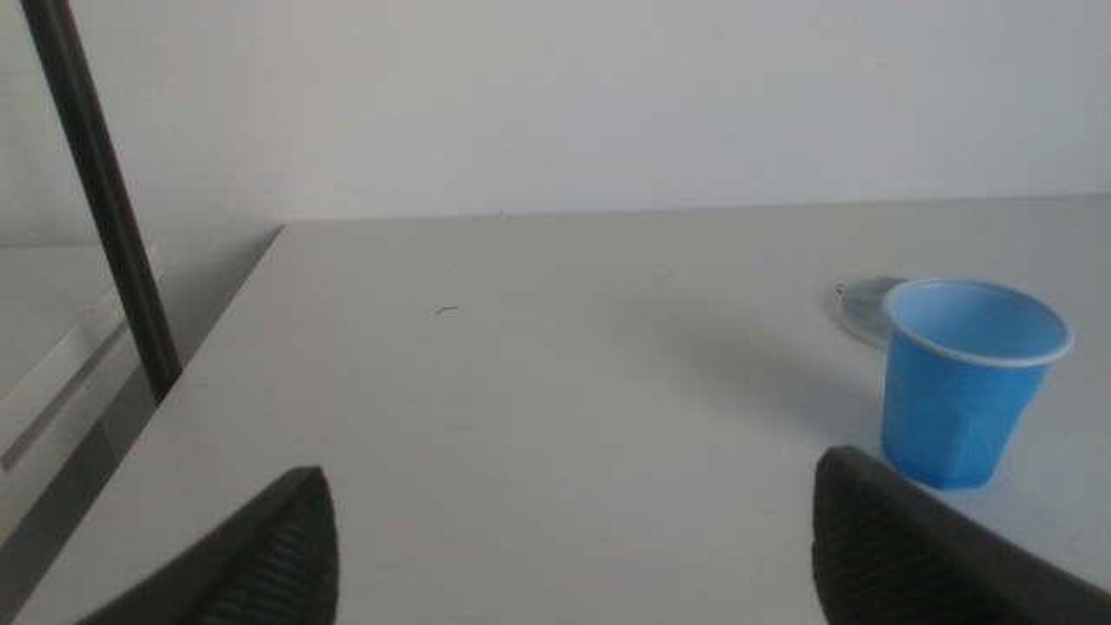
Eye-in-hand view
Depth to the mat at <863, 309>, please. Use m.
0.489
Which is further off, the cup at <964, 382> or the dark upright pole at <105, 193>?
dark upright pole
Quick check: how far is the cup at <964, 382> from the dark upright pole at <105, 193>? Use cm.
40.9
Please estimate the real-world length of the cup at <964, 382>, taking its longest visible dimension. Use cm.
9.2
